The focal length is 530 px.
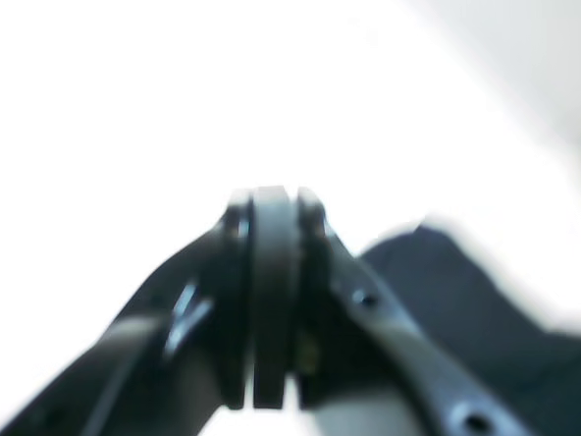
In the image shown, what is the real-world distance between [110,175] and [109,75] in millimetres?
84

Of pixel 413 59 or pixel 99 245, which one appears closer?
pixel 99 245

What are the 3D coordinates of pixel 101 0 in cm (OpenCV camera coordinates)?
(-14.5, -16.6, 41.1)

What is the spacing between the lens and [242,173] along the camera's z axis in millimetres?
409

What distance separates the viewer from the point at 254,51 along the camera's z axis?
0.485 metres

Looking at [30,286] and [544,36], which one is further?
[544,36]

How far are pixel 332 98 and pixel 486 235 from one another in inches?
8.31

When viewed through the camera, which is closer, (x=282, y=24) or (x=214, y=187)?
(x=214, y=187)

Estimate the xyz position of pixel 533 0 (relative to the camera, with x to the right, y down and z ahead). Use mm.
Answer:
(299, -268, 694)

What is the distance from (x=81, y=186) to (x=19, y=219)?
0.045 metres

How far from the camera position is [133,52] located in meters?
0.404

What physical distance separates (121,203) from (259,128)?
0.485 feet

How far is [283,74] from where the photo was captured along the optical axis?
0.492 metres

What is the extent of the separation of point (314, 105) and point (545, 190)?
1.130 feet

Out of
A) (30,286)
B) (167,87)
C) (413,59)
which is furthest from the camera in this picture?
(413,59)

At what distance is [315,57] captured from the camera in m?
0.535

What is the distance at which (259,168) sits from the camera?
42.1cm

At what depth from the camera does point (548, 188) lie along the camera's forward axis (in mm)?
677

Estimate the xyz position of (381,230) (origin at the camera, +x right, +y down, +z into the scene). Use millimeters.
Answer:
(77, 11, 464)

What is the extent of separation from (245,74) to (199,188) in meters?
0.134

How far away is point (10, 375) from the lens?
258mm

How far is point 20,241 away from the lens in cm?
29.2

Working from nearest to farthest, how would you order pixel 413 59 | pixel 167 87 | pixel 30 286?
pixel 30 286 < pixel 167 87 < pixel 413 59
